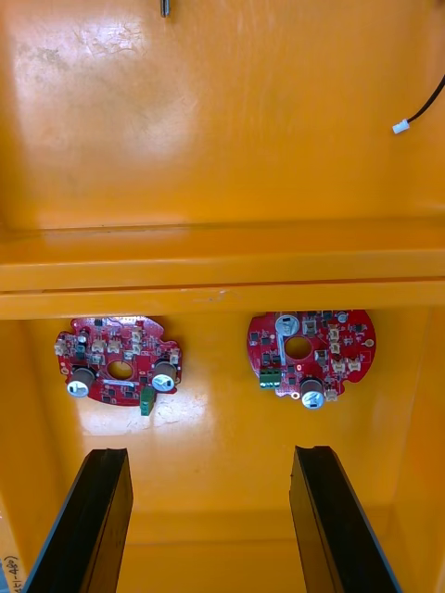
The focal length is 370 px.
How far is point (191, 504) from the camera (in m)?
0.333
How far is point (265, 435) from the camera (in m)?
0.305
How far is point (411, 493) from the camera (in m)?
0.303
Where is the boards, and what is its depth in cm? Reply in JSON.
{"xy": [118, 361], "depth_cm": 27.5}
